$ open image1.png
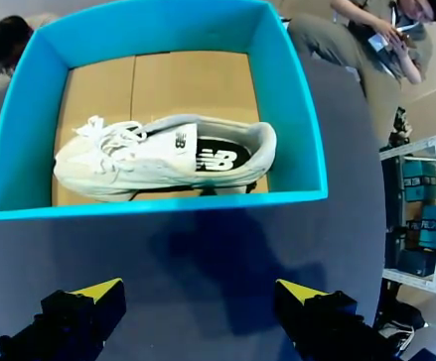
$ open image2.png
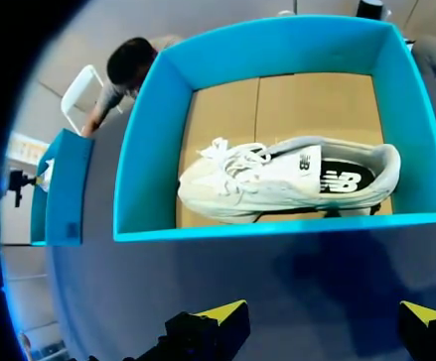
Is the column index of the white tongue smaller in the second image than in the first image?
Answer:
no
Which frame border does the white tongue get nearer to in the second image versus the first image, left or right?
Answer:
right
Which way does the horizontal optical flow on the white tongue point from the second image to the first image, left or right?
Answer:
left
